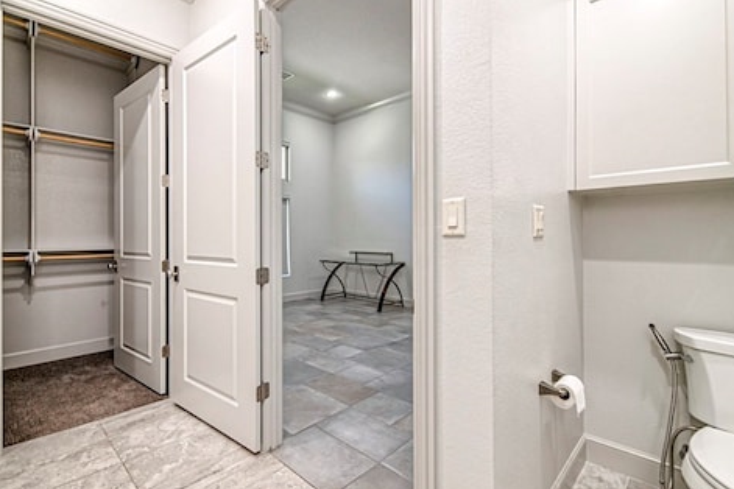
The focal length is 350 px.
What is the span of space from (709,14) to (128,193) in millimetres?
3307

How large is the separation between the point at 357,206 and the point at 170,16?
409cm

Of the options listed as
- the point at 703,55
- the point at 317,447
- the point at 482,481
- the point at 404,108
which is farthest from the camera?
the point at 404,108

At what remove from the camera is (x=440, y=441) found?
1137mm

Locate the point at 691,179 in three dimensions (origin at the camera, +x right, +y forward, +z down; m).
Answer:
(1.19, 1.51, -0.24)

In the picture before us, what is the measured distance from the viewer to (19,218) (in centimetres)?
261

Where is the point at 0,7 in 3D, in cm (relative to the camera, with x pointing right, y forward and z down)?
(-186, 155, -121)

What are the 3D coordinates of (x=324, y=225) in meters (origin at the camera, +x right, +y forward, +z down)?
(-0.80, 6.22, -0.34)

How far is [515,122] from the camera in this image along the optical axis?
119 centimetres

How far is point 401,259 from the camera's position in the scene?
5.65 meters

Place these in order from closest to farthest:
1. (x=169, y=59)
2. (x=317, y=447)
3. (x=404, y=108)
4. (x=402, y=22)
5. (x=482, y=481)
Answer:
(x=482, y=481) → (x=317, y=447) → (x=169, y=59) → (x=402, y=22) → (x=404, y=108)

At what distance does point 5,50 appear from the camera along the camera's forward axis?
2.52 m

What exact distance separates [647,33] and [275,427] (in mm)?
2390

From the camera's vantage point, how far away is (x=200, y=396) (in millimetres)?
1975

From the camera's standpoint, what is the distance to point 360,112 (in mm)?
5947

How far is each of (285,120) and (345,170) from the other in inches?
51.2

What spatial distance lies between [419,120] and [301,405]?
6.24 ft

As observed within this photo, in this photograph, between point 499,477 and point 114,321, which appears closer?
point 499,477

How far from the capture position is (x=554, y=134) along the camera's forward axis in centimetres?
153

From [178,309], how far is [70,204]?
1886 mm

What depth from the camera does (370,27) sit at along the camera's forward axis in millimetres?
3571

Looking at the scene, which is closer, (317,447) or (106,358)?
(317,447)
